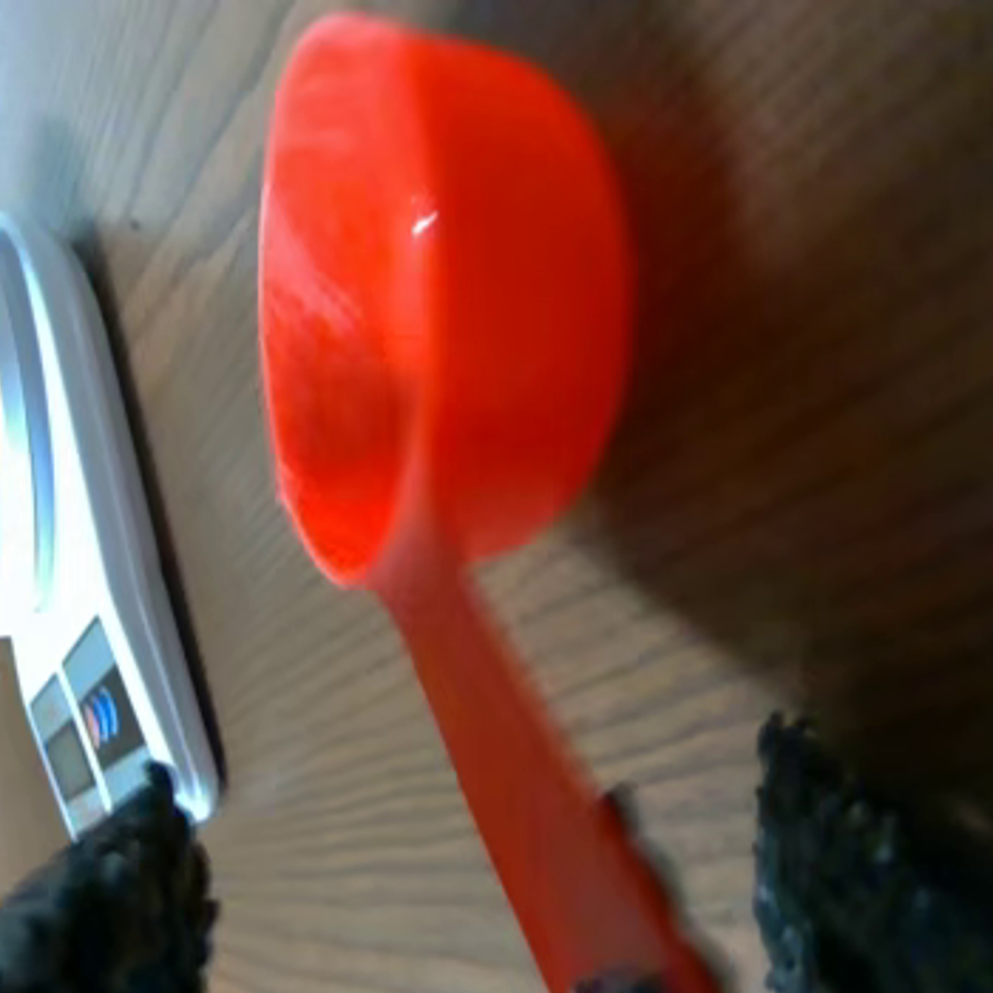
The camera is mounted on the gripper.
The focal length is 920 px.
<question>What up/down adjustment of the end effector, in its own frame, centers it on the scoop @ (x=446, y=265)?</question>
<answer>up: 0.055 m</answer>
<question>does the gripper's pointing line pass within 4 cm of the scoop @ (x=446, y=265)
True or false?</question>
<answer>false</answer>
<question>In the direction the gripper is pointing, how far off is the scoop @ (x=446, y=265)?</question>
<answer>0.022 m</answer>
